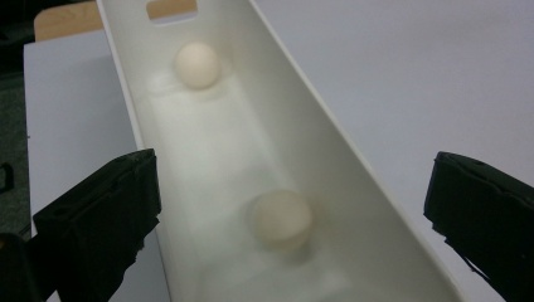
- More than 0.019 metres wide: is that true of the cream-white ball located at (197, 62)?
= Yes
